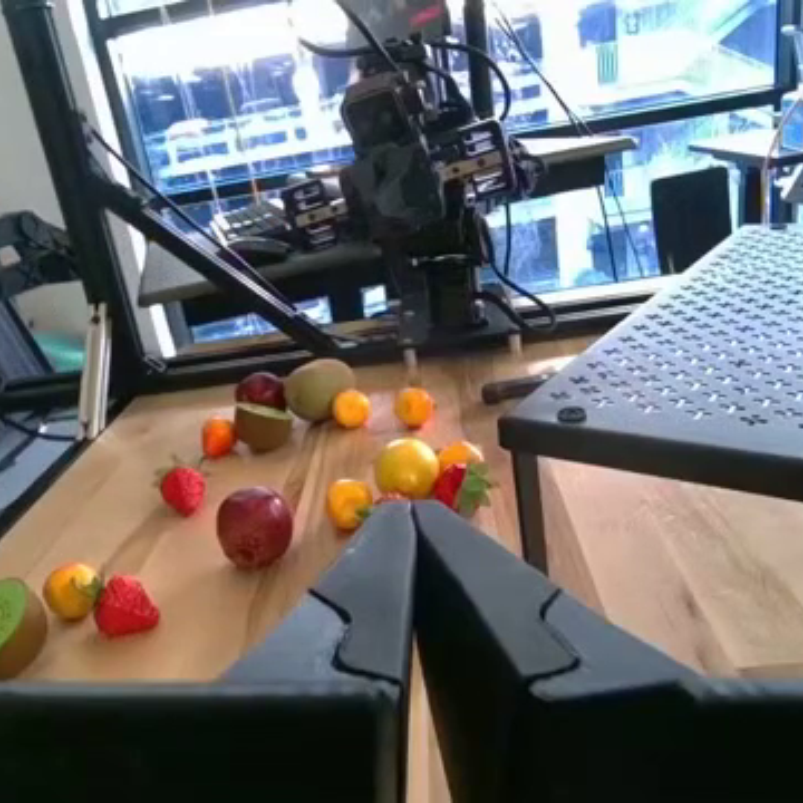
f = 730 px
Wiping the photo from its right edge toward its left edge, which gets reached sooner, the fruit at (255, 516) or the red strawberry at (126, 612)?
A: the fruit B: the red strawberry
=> A
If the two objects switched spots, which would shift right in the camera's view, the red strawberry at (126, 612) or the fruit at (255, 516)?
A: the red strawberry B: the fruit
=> A
